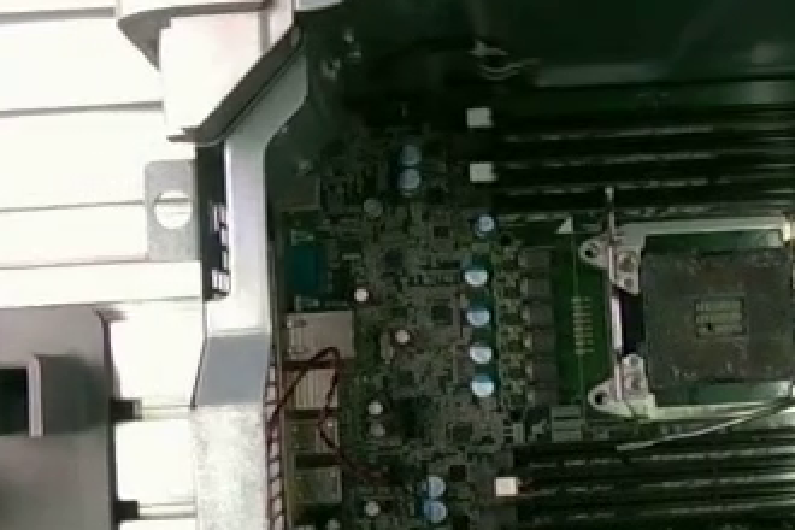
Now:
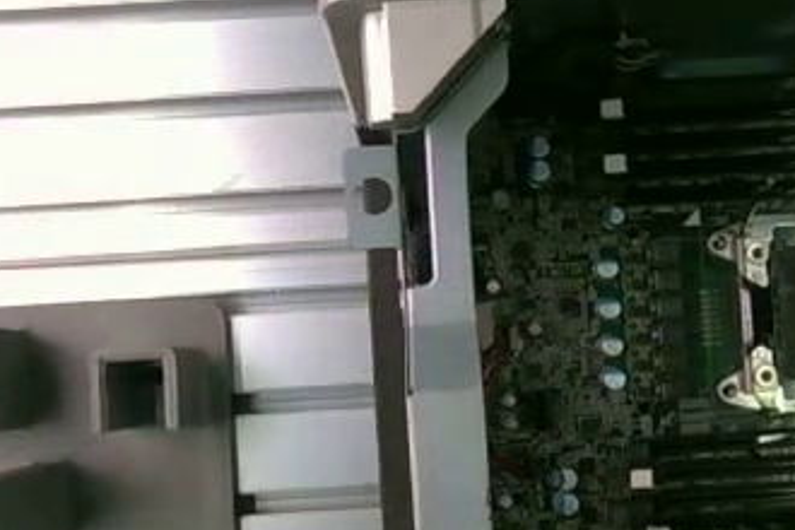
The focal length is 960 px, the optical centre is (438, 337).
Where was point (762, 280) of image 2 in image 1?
[633, 288]
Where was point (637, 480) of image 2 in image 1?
[501, 488]
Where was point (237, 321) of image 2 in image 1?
[116, 328]
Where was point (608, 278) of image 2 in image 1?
[477, 285]
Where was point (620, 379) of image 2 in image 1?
[488, 387]
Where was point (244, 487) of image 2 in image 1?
[123, 494]
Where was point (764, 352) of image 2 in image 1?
[635, 360]
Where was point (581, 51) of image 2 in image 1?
[440, 61]
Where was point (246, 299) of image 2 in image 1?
[126, 307]
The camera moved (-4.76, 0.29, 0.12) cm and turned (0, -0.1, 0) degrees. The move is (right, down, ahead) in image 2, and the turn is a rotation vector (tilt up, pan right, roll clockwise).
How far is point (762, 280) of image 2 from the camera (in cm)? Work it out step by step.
Same point in image 1: (633, 288)
Lens distortion: small
Without the rotation = (633, 288) rotated by (0, 0.1, 0) degrees = (635, 288)
Disparity in x = 635 - 762 = -127 px
Pixels from centre = 635 - 438 = 197 px
Depth = (focal length * move right - pixels from centre * move ahead) / disparity = (960 * (-4.76) - 197 * 0.12) / (-127) = (-4569.6 - 23.64) / (-127) = -4593.24 / (-127) = 36.2 cm
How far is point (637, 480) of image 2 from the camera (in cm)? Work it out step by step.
Same point in image 1: (501, 488)
Lens distortion: small
Without the rotation = (501, 488) rotated by (0, 0.1, 0) degrees = (503, 488)
Disparity in x = 503 - 637 = -134 px
Pixels from centre = 503 - 438 = 65 px
Depth = (focal length * move right - pixels from centre * move ahead) / disparity = (960 * (-4.76) - 65 * 0.12) / (-134) = (-4569.6 - 7.8) / (-134) = -4577.4 / (-134) = 34.2 cm
